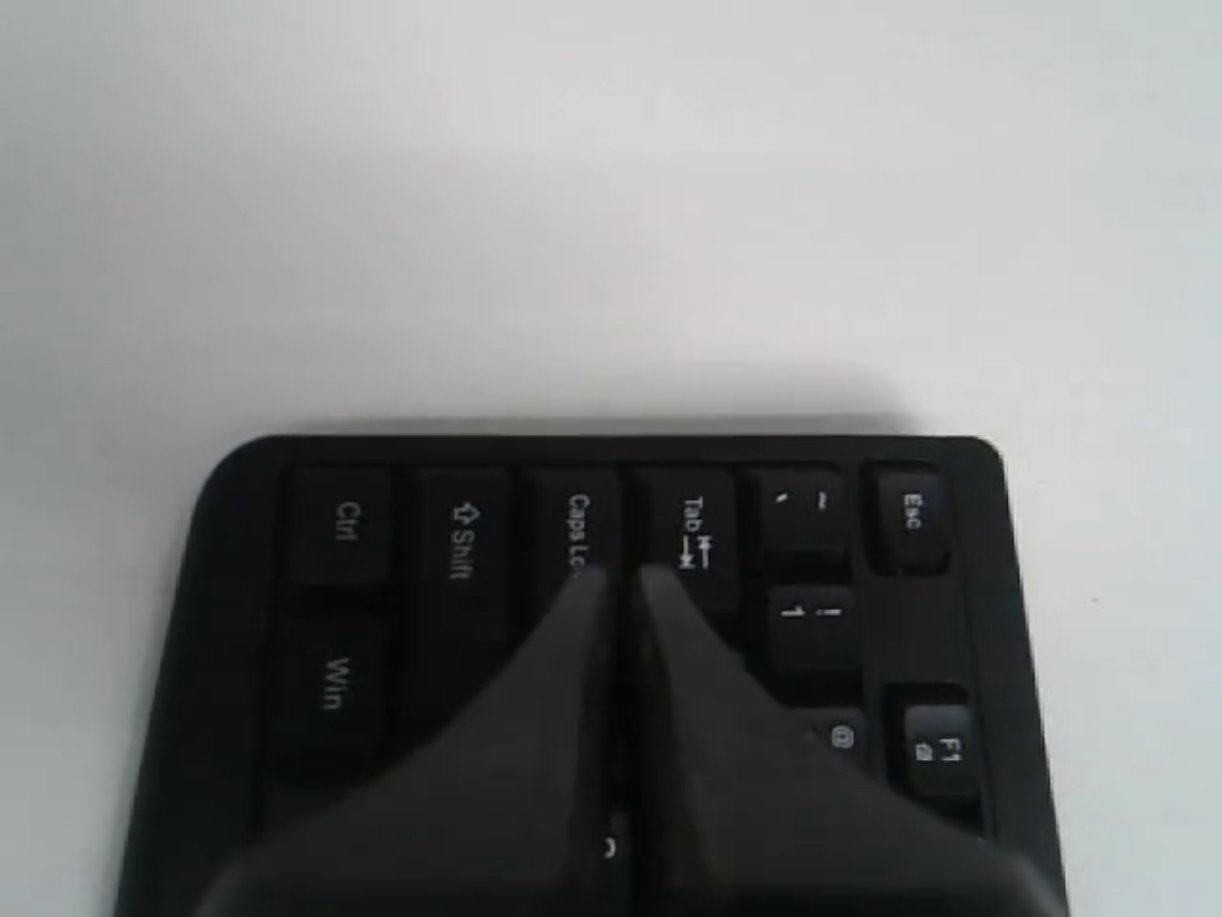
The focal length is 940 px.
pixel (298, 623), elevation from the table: 0.7 in.
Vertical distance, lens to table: 6.8 in.
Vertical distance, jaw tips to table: 1.9 in.
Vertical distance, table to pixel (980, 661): 0.8 in.
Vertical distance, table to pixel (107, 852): 0.0 in.
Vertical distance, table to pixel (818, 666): 0.9 in.
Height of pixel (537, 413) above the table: 0.0 in.
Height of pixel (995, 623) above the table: 0.8 in.
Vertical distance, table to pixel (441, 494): 0.8 in.
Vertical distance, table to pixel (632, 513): 0.8 in.
